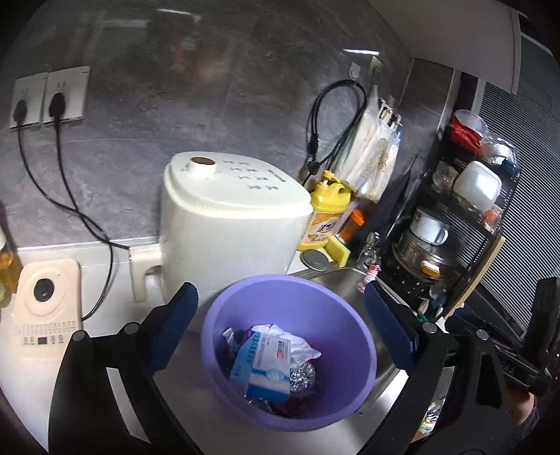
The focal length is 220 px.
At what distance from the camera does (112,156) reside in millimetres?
276

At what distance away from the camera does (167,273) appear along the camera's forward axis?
284mm

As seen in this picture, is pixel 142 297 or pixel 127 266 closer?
pixel 142 297

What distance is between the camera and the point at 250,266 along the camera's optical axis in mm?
263

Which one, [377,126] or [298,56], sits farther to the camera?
[377,126]

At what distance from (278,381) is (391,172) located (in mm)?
663

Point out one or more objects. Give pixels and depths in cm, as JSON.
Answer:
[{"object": "cream appliance", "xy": [235, 224], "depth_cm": 22.0}, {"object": "blue-and-white carton", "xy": [260, 364], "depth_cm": 20.0}]

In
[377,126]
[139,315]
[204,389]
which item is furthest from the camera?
[377,126]

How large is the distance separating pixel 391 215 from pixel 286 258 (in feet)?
1.725

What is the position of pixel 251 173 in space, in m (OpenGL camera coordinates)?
(-0.041, 0.078, -0.316)

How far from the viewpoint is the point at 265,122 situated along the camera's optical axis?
415 mm

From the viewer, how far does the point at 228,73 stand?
1.018 ft

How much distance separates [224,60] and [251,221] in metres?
0.301

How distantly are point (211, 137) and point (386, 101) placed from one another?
56.9 centimetres

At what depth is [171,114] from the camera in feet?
0.990

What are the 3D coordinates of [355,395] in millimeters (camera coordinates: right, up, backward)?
(79, -178, -162)

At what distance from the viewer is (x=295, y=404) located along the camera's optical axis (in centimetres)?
22.1

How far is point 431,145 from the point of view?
1.805ft
